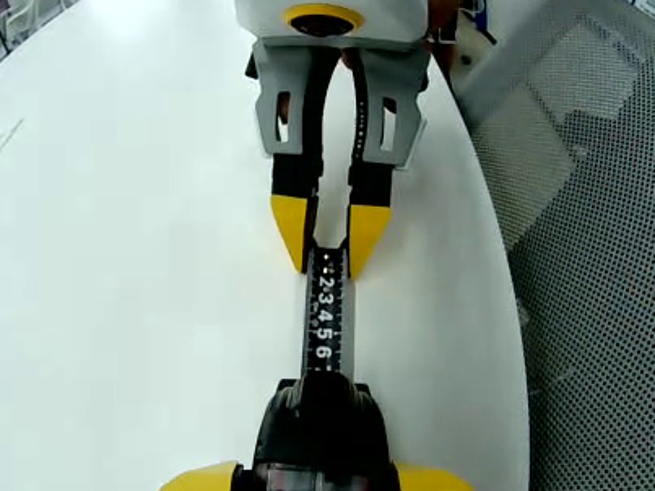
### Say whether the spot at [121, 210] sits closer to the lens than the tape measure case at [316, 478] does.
no

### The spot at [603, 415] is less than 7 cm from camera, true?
no

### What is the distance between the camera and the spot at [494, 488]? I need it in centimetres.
14 cm

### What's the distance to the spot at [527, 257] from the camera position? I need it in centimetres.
23 cm

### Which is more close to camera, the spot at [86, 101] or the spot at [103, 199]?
the spot at [103, 199]

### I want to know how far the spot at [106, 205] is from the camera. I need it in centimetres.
25 cm

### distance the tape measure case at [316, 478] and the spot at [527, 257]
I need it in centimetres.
23 cm

